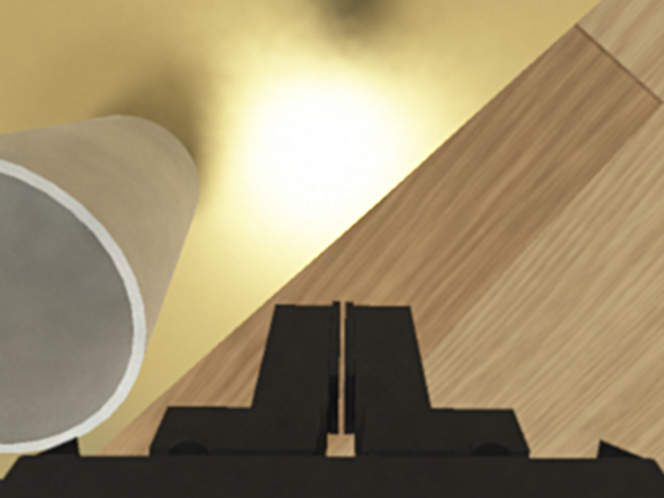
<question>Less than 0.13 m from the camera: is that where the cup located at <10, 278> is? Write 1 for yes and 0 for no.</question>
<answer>0</answer>
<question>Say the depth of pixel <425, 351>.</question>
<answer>About 0.290 m</answer>
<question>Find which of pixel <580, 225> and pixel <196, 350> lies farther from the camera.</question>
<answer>Pixel <580, 225></answer>
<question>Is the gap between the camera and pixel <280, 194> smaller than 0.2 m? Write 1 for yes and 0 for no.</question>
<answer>0</answer>
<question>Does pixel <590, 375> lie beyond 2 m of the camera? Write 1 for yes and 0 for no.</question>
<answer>0</answer>
